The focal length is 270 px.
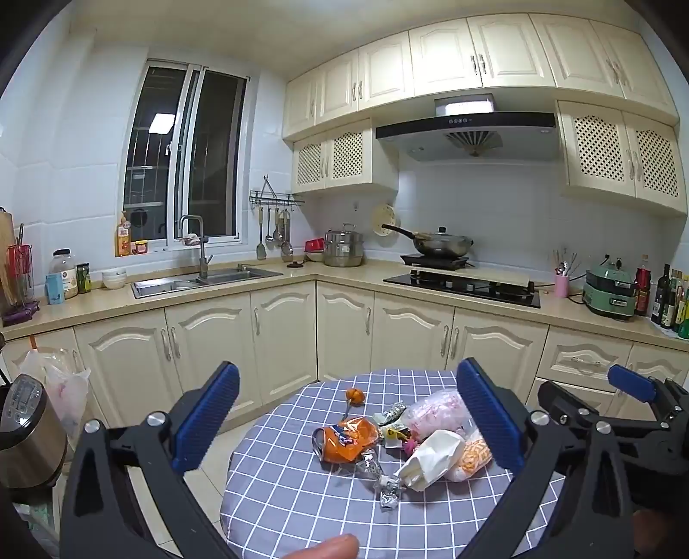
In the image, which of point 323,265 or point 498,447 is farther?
point 323,265

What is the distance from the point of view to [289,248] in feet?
6.521

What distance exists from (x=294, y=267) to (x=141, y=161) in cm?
130.6

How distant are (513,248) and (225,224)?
1.862 metres

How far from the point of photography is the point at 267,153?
1.743 meters

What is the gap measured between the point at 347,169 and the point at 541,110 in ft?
4.095

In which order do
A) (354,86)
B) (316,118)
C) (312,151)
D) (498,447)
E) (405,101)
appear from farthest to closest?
(312,151), (316,118), (354,86), (405,101), (498,447)

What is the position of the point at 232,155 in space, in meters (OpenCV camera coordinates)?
(-0.821, -0.957, 1.610)

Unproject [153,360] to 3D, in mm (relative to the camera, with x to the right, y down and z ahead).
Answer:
(-803, 301, 861)

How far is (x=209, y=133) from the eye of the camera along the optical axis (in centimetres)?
143.7

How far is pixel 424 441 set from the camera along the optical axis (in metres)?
0.317

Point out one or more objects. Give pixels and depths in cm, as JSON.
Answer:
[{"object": "round bench", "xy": [301, 494], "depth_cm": 27.3}, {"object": "orange wrapper", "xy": [349, 443], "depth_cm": 35.3}]

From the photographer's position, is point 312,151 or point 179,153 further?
point 312,151

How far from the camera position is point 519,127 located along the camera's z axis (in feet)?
2.529

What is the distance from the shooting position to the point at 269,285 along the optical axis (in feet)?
4.248

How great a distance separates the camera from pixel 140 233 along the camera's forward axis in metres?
1.272

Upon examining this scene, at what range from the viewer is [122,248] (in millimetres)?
1111

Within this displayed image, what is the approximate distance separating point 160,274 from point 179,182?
2.006 ft
